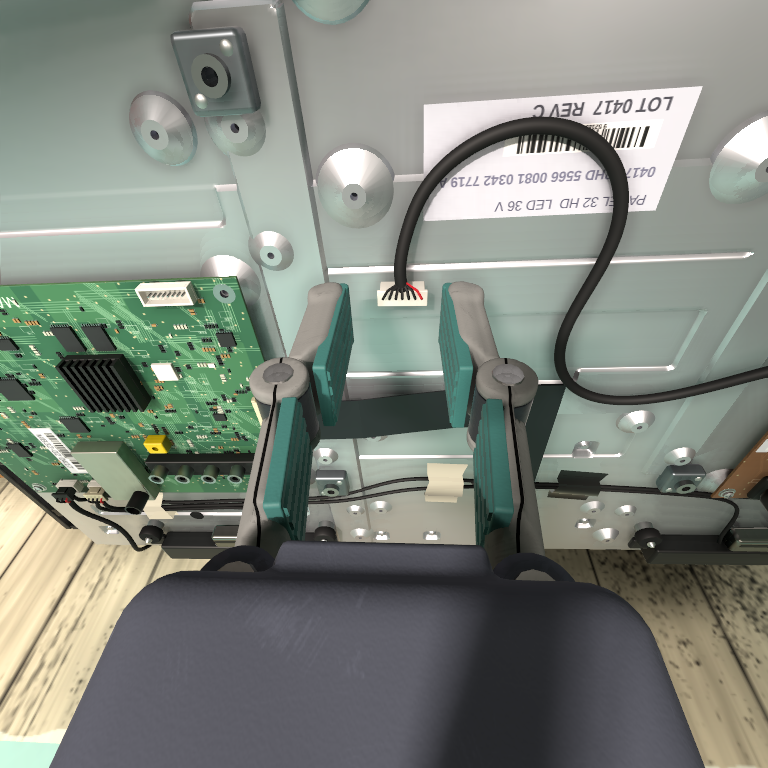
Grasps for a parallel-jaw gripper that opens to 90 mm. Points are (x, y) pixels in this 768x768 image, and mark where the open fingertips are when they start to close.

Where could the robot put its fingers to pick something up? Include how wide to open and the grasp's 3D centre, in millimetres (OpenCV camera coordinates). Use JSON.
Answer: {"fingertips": [[300, 478], [366, 479]], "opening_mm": 42, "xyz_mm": [-33, 61, 264]}

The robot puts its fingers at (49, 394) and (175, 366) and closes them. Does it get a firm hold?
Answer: Yes

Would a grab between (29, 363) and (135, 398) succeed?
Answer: No

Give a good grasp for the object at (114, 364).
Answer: [[59, 381], [159, 379]]

